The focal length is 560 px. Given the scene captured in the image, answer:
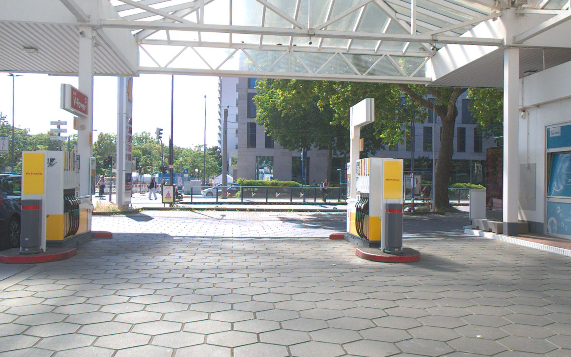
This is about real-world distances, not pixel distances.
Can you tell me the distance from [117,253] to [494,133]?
64570 mm

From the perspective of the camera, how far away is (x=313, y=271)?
9048mm

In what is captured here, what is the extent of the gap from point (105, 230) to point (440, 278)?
10.6 m

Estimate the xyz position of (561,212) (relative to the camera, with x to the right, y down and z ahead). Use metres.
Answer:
(7.02, 0.83, 13.89)

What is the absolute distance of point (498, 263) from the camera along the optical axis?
10160 mm

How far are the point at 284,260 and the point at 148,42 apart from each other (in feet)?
37.7

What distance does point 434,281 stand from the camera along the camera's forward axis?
811cm

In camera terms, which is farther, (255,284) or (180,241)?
(180,241)

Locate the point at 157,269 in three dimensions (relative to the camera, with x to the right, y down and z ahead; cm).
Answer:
(-208, 141, 918)

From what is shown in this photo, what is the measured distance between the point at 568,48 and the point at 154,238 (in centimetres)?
1197

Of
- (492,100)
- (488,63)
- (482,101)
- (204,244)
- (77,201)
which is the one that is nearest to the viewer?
(77,201)

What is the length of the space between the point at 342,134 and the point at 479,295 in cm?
6323

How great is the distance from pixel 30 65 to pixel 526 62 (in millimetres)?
15590

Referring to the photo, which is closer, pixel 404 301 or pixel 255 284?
pixel 404 301

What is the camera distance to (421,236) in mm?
15747

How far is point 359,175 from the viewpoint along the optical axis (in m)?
12.8

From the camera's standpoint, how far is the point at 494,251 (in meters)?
11.9

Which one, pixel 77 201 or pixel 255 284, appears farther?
pixel 77 201

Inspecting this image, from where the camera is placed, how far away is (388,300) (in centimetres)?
691

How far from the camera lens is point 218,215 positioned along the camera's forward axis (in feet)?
79.0

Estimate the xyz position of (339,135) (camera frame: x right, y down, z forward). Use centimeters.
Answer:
(620, -470, 6364)

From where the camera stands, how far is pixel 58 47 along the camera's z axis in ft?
51.7

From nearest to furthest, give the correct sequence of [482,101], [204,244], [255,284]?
1. [255,284]
2. [204,244]
3. [482,101]
